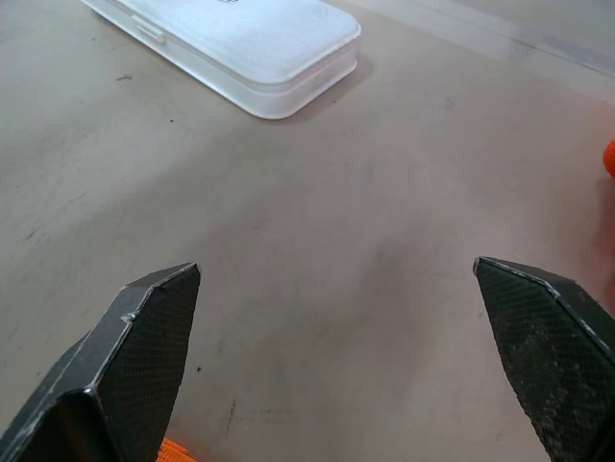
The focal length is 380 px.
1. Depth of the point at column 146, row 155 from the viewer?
7.1 inches
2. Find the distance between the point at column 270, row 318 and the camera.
5.2 inches
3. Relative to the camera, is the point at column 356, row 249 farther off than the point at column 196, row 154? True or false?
False
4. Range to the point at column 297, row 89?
7.4 inches
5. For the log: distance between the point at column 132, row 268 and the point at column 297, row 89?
4.5 inches
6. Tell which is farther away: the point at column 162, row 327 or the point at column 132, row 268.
The point at column 132, row 268
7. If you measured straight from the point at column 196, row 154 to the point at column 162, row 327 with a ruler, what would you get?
4.8 inches
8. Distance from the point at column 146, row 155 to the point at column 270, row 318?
4.1 inches
